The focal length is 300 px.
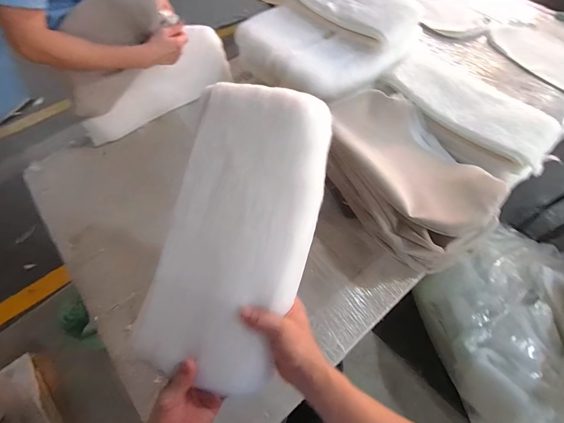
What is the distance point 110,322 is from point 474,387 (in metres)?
1.14

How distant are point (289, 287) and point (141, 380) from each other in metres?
0.45

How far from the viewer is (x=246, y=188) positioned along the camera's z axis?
436 mm

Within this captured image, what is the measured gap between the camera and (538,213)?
1.61 metres

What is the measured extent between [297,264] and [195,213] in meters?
0.17

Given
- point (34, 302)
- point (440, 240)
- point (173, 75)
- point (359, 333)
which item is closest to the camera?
point (440, 240)

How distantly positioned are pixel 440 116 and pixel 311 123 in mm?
570

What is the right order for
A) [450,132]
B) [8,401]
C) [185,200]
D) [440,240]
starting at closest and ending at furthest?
[185,200]
[440,240]
[450,132]
[8,401]

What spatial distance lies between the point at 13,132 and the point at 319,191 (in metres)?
2.48

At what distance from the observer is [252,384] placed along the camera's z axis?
412 millimetres

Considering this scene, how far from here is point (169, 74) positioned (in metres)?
0.92

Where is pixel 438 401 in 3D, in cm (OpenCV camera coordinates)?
(60.2, 73.2, 116.5)

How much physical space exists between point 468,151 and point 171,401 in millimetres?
867

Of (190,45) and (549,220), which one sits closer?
(190,45)

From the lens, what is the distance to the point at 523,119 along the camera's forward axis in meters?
0.79

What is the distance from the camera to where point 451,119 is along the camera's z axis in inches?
32.24

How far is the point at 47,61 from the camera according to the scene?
767 millimetres

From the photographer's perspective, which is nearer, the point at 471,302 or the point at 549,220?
the point at 471,302

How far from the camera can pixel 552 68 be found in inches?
44.96

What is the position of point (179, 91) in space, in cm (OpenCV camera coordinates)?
(-32.9, -38.5, 97.0)

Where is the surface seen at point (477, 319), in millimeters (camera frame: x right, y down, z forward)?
(669, 370, 1036)

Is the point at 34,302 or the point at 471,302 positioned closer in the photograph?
the point at 471,302

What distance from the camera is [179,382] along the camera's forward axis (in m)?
0.41
